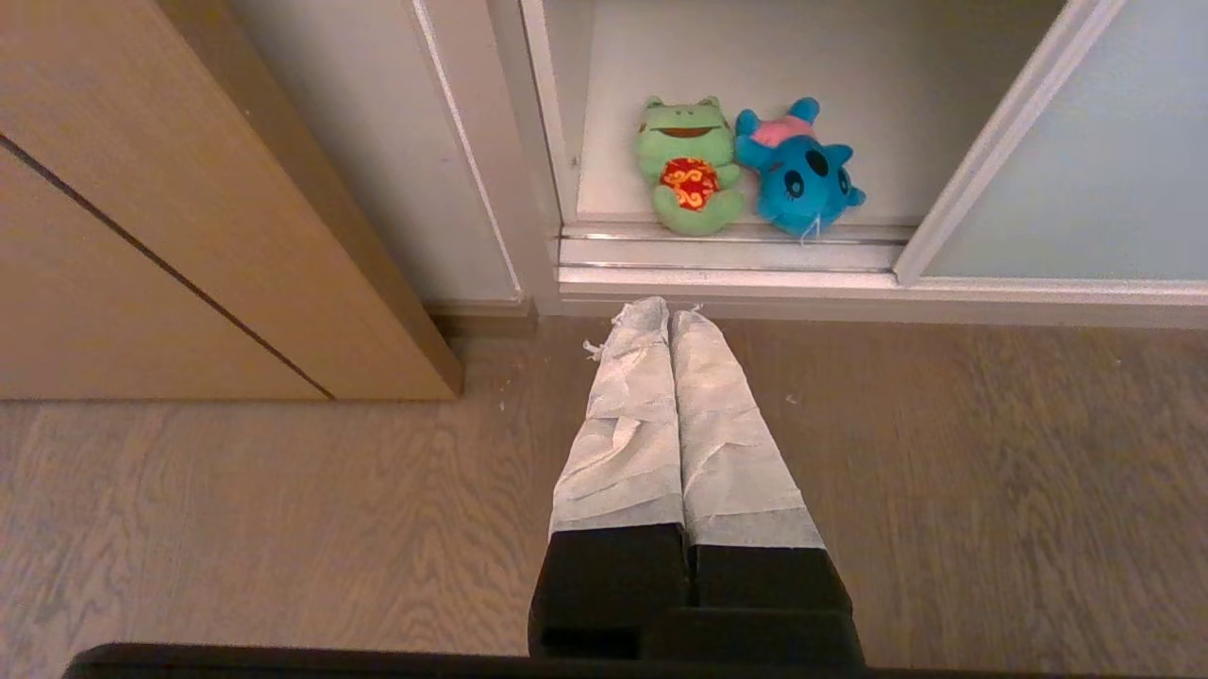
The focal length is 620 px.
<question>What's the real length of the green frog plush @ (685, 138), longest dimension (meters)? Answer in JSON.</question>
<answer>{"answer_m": 0.167}</answer>
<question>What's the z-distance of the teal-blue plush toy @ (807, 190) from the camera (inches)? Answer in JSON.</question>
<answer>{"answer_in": 27.2}</answer>
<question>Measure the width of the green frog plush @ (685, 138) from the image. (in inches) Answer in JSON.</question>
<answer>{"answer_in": 4.4}</answer>
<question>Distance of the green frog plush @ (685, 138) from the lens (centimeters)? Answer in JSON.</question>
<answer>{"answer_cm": 73.6}</answer>
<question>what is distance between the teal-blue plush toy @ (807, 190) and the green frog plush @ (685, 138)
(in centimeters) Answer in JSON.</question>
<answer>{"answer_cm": 15.8}</answer>
